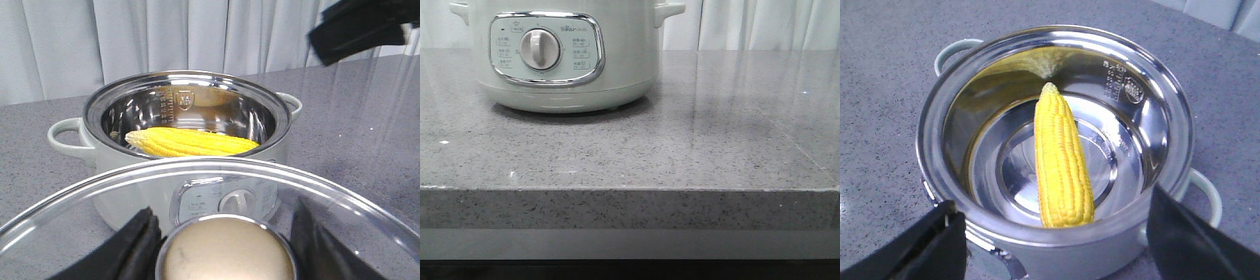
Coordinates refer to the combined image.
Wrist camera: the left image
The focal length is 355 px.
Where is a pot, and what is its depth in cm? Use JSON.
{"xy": [109, 161], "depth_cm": 34.3}
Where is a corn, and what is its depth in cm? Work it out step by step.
Pixel: (192, 141)
Endpoints: (129, 141), (256, 141)
Size in pixels = 256 - 129 = 127 px
Real size: about 16.3 cm
Depth = focal length * real size / size in pixels = 355 * 16.3 / 127 = 45.6 cm
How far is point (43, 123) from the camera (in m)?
0.630
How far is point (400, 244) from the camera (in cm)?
16.7
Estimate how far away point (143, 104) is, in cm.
48.9
